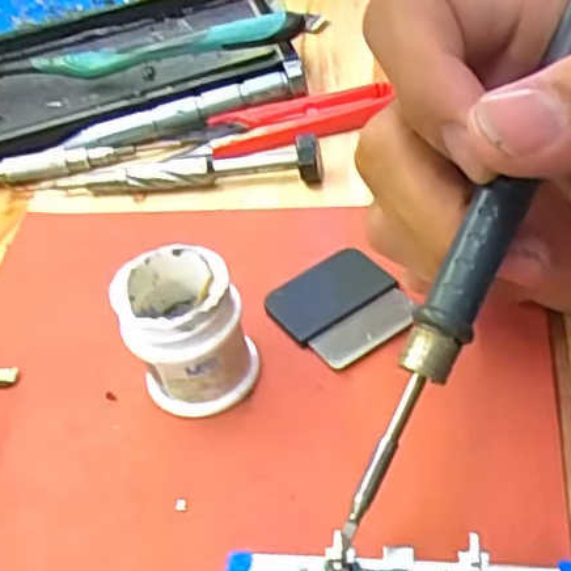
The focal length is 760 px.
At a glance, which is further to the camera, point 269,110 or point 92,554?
point 269,110

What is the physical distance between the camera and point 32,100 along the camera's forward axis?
37.9cm

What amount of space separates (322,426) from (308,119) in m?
0.16

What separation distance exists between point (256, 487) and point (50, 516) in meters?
0.06

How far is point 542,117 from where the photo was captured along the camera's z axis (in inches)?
5.93

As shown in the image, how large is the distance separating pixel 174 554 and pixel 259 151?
0.611 ft

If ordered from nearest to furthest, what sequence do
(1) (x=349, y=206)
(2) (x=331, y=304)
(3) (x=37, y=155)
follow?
(2) (x=331, y=304)
(1) (x=349, y=206)
(3) (x=37, y=155)

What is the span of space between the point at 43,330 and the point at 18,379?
0.073ft

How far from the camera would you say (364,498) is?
159 millimetres

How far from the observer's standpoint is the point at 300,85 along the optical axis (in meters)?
0.34

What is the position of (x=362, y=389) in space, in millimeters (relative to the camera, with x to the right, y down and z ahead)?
(23, 31, 226)

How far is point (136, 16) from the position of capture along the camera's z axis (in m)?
0.41

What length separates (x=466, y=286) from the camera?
0.531 feet

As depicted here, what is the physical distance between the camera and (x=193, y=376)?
217mm

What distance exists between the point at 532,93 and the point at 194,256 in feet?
0.35

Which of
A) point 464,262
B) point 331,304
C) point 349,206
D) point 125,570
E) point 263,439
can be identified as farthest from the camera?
point 349,206

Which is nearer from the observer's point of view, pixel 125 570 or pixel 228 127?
pixel 125 570

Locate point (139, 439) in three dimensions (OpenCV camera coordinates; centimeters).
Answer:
(-4.3, 4.6, 22.5)

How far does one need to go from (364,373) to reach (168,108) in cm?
16.9

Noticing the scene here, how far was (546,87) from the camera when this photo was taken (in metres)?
0.15

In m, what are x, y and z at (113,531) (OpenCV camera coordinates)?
(-0.047, 0.067, 0.205)

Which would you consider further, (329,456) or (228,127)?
(228,127)

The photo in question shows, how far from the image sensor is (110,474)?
0.716 feet
